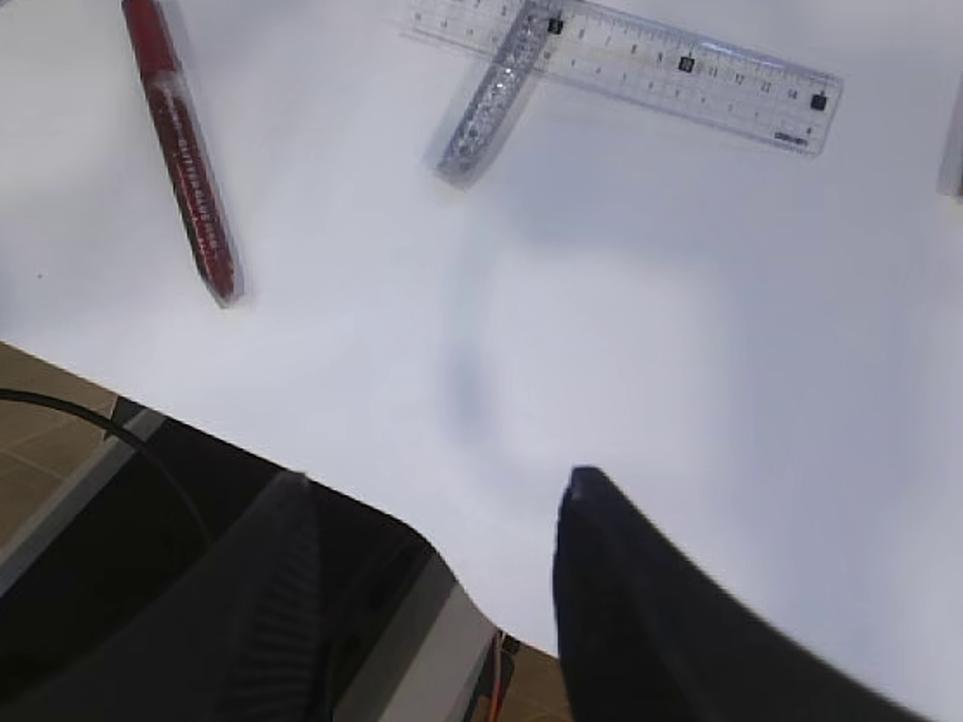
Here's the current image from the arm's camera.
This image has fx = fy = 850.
- shift to point the gripper at the blue glitter glue stick at 515,64: Right: 4 centimeters; up: 3 centimeters
- distance from camera to the red glue stick at 179,151: 34 centimeters
- the red glue stick at 179,151 lateral side vs the fingertips: Left
